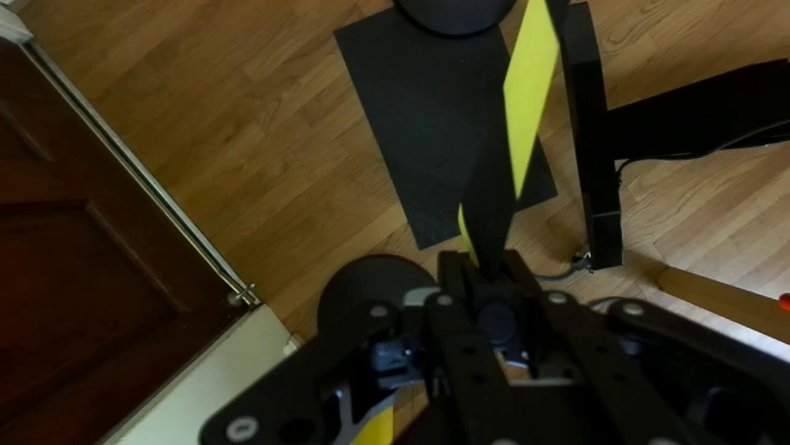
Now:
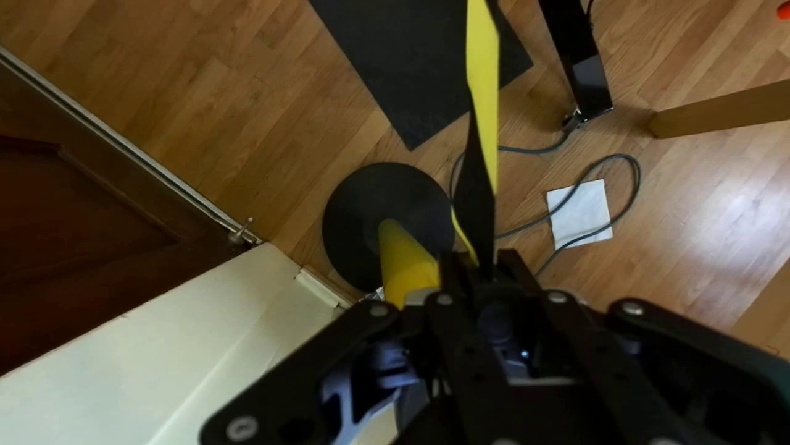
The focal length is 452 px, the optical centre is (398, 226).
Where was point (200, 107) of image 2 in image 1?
[231, 165]
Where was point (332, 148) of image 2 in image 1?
[346, 231]
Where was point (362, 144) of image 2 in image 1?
[375, 233]
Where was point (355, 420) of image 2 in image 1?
on the gripper
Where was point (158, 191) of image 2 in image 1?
[171, 243]
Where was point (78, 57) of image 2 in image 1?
[128, 94]
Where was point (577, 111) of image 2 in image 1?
[588, 254]
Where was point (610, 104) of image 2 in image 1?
[621, 259]
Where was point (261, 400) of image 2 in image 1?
on the gripper
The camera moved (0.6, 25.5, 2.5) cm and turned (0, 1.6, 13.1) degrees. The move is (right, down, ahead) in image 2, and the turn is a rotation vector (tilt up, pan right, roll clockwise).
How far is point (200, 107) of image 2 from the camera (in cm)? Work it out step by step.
Same point in image 1: (231, 165)
Lens distortion: small
Corrected for the turn = (231, 165) rotated by (0, -1.6, -13.1) degrees = (207, 206)
Parallax in y = 206 - 107 = 99 px
Pixels from centre = 206 - 226 = -20 px
Depth = (focal length · move down - pixels from centre · move ahead) / parallax = (452 · 25.5 - (-20) · 2.5) / 99 = (11526 - (-50)) / 99 = 11576 / 99 = 116.9 cm
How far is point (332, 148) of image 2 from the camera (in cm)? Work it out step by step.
Same point in image 1: (346, 231)
Lens distortion: small
Corrected for the turn = (346, 231) rotated by (0, -1.6, -13.1) degrees = (336, 244)
Parallax in y = 244 - 148 = 96 px
Pixels from centre = 244 - 226 = 18 px
Depth = (focal length · move down - pixels from centre · move ahead) / parallax = (452 · 25.5 - 18 · 2.5) / 96 = (11526 - 45) / 96 = 11481 / 96 = 119.6 cm
